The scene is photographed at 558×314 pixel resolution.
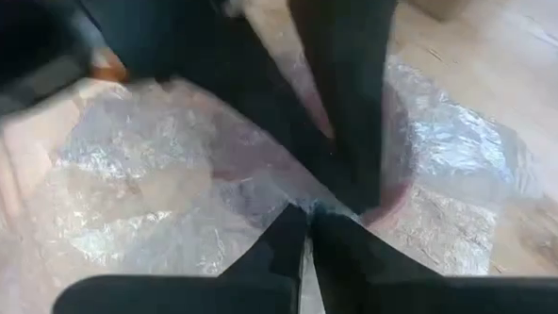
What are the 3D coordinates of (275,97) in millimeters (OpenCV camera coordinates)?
(-1, -15, 77)

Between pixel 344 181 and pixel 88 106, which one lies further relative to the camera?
pixel 88 106

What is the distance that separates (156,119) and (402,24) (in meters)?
0.228

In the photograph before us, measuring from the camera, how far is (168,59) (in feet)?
0.233

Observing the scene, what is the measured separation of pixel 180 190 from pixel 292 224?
15.9 centimetres

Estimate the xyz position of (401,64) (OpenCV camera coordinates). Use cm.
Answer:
(10.1, -7.7, 25.4)

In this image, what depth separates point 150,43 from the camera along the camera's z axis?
69 mm

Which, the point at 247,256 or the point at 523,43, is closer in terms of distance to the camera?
the point at 247,256

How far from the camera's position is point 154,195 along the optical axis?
0.223 meters

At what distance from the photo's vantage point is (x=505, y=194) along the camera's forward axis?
0.688 ft

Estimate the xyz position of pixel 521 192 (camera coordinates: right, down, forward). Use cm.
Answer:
(16.7, 2.5, 20.9)

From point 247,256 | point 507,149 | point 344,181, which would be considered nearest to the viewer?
point 247,256

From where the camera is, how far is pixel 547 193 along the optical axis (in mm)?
207

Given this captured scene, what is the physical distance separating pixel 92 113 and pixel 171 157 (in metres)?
0.085

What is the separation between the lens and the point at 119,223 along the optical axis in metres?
0.216

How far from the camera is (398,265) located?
6.1 cm

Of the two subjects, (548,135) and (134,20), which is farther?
(548,135)

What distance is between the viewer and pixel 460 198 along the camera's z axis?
0.213 metres

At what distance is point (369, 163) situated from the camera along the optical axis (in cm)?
9.1

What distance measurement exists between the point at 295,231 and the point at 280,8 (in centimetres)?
24.8

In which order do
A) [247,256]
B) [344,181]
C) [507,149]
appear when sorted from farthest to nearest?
[507,149] > [344,181] > [247,256]

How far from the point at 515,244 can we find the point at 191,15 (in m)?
0.234
